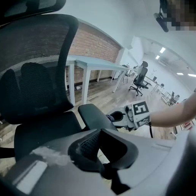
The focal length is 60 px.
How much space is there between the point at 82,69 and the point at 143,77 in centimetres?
183.9

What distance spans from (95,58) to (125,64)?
6.880 ft

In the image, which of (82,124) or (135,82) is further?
(135,82)

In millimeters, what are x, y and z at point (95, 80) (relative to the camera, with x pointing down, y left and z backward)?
(-606, 87, -1960)

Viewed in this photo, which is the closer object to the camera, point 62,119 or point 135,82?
point 62,119

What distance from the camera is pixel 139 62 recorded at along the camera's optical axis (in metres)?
3.864

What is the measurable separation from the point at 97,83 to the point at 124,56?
5.622 feet

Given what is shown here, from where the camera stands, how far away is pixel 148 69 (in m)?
3.464

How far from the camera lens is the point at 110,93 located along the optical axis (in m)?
1.623

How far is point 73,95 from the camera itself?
831 mm

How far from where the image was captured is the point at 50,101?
0.813 ft

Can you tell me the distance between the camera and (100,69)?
63.2 centimetres

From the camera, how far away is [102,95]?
143.7 centimetres

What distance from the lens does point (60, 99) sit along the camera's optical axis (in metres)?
0.279

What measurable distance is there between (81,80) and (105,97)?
797mm

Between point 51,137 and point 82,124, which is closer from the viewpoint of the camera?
point 51,137

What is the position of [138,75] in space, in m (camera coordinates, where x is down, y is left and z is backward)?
(-0.752, -1.353, -1.618)
